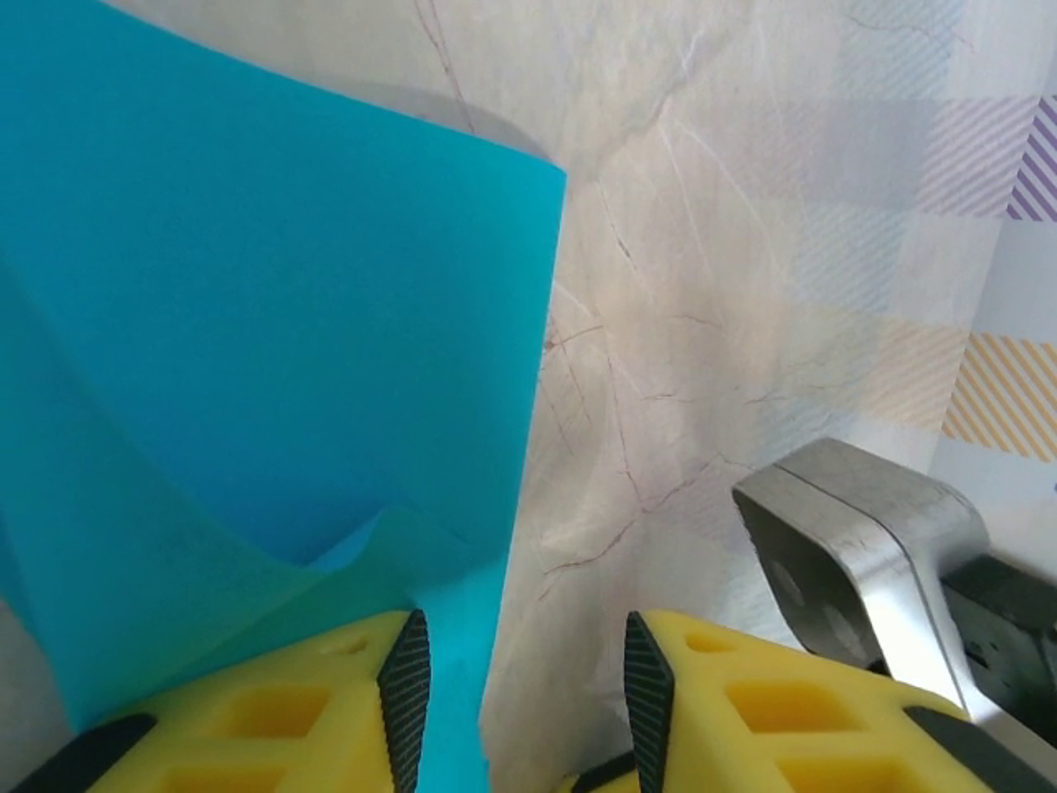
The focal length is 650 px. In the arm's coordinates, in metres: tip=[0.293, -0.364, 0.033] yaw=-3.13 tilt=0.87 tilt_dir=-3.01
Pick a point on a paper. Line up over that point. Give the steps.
Paper: pixel (248, 331)
Spot straight below the gripper: (458, 605)
Gap right in the picture ≈ -0.026 m
Gap up in the picture ≈ 0.049 m
Picture right, in the arm's axes = (cos(yaw), sin(yaw)) = (cos(-3.13), sin(-3.13)) = (-1.000, -0.012)
Picture up, in the arm's axes = (-sin(yaw), cos(yaw)) = (0.012, -1.000)
Move = gap right × picture right + gap up × picture up = -0.026 × (-1.000, -0.012) + 0.049 × (0.012, -1.000) = (0.027, -0.049) m
Goal = tip + move = (0.293, -0.364) + (0.027, -0.049) = (0.320, -0.413) m
Length of the move = √(0.027² + (-0.049)²) = 0.056 m
Lined up before the move (within 0.02 m)? 0.056 ≥ 0.02, so no
